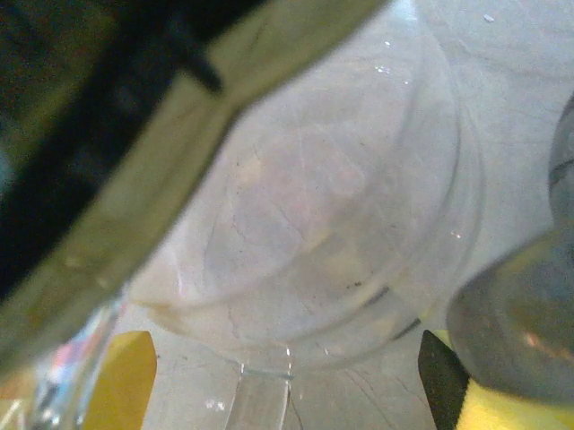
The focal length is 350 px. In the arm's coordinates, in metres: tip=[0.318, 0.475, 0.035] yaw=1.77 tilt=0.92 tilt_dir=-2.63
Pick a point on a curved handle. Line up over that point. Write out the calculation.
Curved handle: pixel (262, 393)
Going straight down, the gripper lands at: (309, 350)
Offset right in the image ≈ -0.016 m
Offset up in the image ≈ -0.012 m
Image right, in the arm's axes = (cos(yaw), sin(yaw)) = (cos(1.77), sin(1.77)) = (-0.198, 0.980)
Image up, in the arm's axes = (-sin(yaw), cos(yaw)) = (-0.980, -0.198)
Move = offset right × image right + offset up × image up = -0.016 × (-0.198, 0.980) + (-0.012) × (-0.980, -0.198) = (0.015, -0.013) m
Goal = tip + move = (0.318, 0.475) + (0.015, -0.013) = (0.333, 0.462) m
Distance to move = √(0.015² + (-0.013)²) = 0.01985 m
Lined up to begin with (within 0.02 m)? 0.01985 < 0.02, so yes
